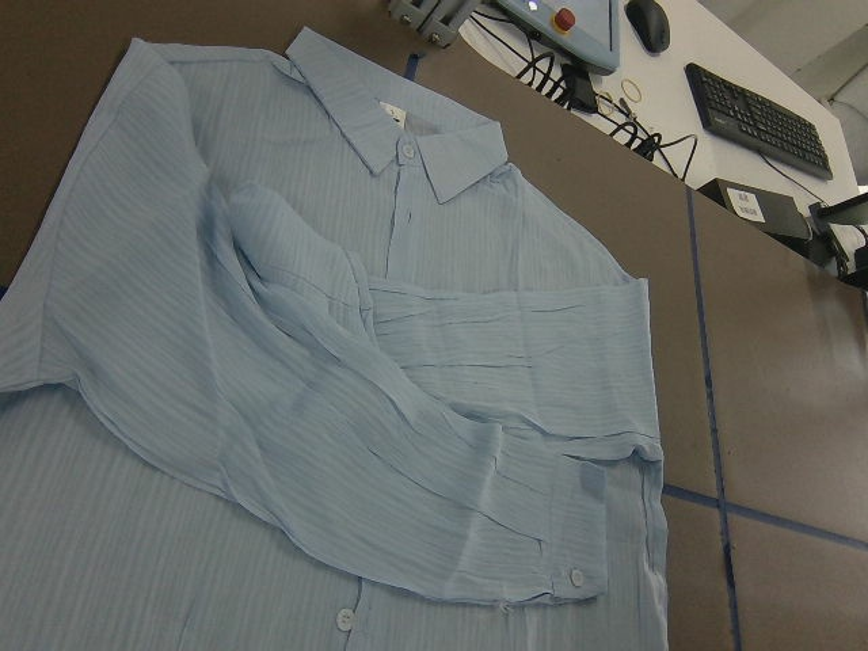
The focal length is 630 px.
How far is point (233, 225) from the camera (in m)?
0.415
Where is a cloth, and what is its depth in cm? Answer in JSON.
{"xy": [176, 292], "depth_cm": 39.2}
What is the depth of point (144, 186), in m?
0.405
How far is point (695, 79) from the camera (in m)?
1.144
